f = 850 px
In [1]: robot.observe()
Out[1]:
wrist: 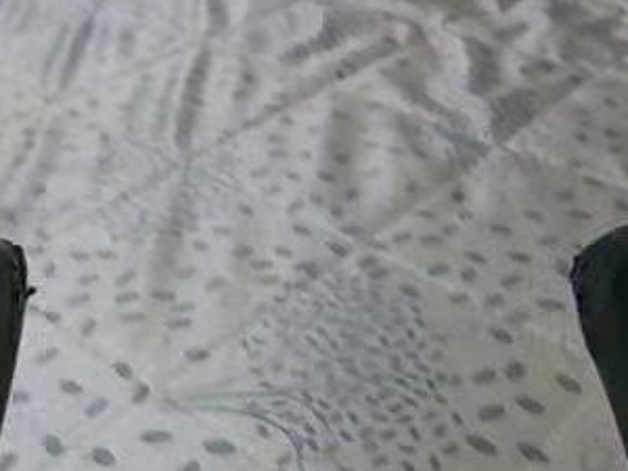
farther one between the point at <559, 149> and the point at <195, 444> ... point at <559, 149>
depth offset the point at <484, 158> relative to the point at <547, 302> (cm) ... 7.8
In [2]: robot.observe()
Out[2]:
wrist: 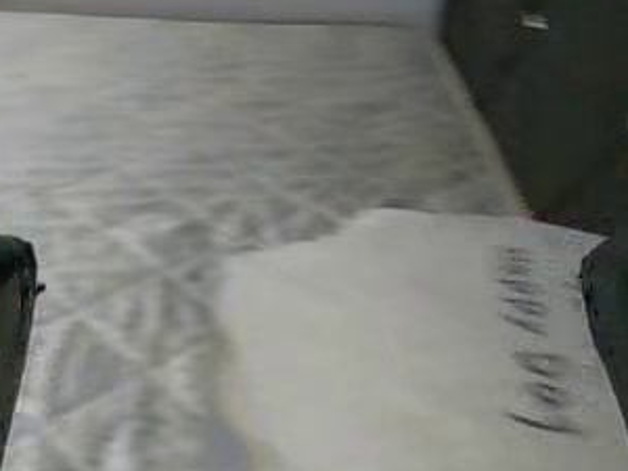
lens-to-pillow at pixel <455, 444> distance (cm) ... 38.6
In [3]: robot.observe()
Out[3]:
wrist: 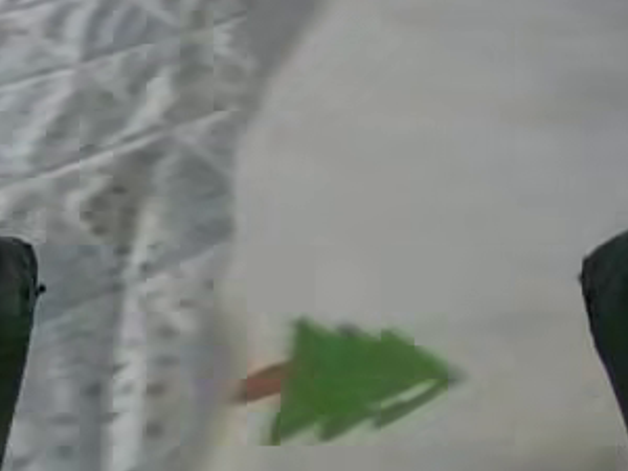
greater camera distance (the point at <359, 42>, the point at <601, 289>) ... point at <359, 42>
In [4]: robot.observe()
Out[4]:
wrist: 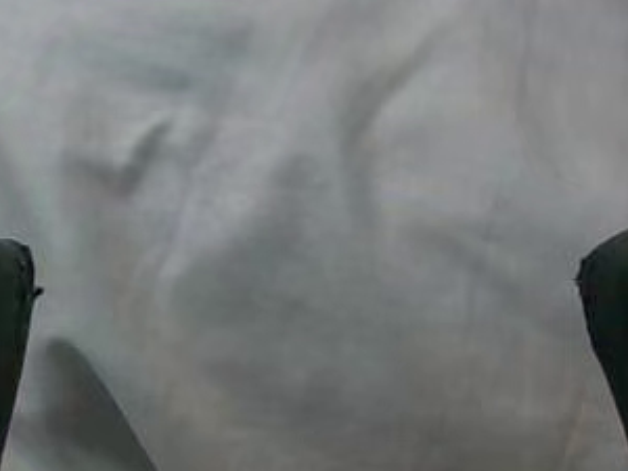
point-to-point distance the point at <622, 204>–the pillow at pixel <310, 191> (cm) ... 8.0
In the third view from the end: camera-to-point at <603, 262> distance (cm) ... 10.2
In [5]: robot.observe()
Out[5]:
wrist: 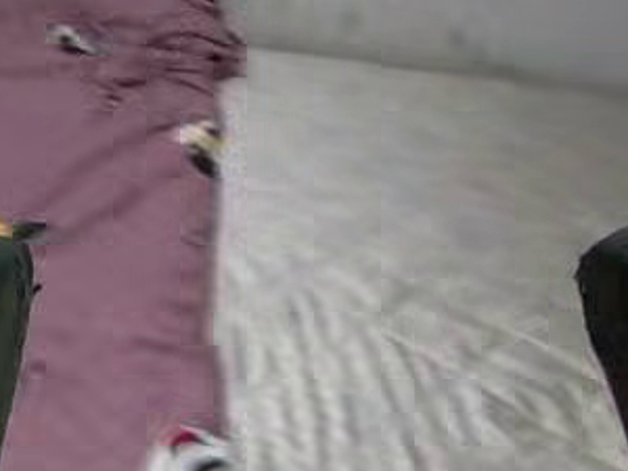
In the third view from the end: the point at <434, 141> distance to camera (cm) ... 26.7
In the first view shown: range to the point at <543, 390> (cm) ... 26.1
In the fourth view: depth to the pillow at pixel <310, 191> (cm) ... 20.3
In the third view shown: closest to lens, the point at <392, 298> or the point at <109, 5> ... point at <392, 298>
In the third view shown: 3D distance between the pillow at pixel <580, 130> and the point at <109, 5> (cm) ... 44.9
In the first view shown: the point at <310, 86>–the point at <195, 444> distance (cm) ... 22.9
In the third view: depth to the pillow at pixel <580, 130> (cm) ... 24.9
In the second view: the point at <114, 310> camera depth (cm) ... 68.4
